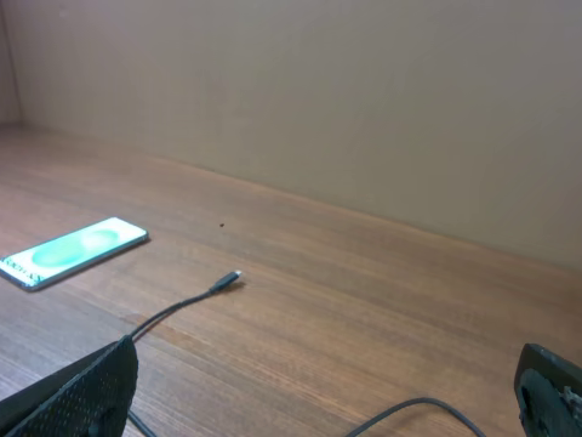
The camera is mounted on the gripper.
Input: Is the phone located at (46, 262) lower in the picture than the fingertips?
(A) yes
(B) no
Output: B
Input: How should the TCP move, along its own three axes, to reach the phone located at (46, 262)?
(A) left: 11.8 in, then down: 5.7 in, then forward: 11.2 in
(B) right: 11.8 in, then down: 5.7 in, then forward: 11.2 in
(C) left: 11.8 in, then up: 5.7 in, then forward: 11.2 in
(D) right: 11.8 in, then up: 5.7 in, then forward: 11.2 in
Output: A
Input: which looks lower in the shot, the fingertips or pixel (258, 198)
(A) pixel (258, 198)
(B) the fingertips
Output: B
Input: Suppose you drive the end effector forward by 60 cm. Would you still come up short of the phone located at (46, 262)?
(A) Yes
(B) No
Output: B
